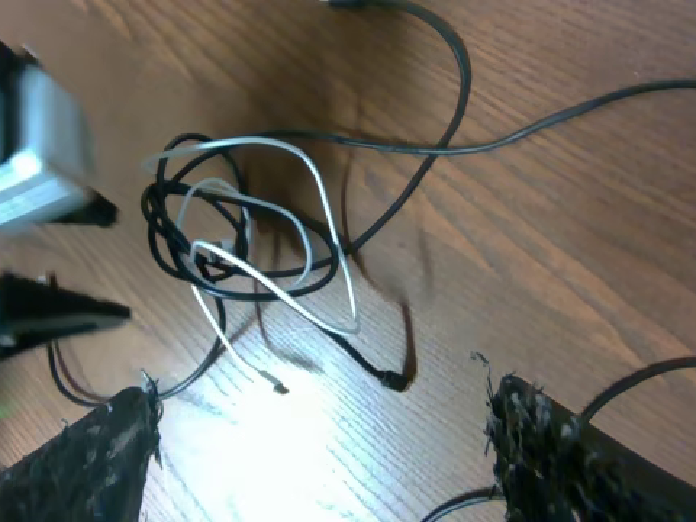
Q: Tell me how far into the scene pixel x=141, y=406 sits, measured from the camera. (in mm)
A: Roughly 90 millimetres.
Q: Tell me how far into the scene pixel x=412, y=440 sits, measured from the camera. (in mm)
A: Roughly 299 millimetres.
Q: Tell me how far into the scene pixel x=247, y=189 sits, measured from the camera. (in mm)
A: Roughly 342 millimetres.
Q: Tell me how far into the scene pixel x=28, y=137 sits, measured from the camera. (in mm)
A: Roughly 130 millimetres.
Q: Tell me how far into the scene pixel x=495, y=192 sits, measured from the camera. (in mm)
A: Roughly 298 millimetres.
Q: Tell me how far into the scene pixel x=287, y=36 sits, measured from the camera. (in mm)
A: Roughly 343 millimetres.
